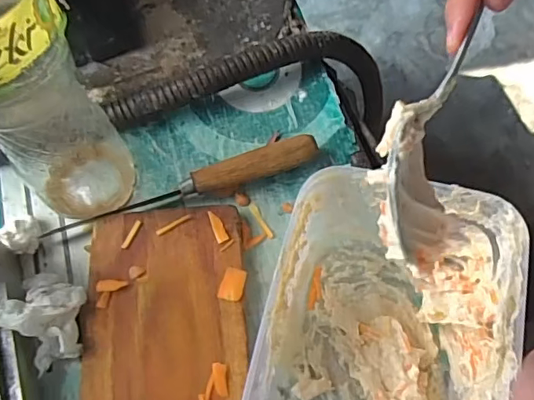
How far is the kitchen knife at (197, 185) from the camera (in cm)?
39.7
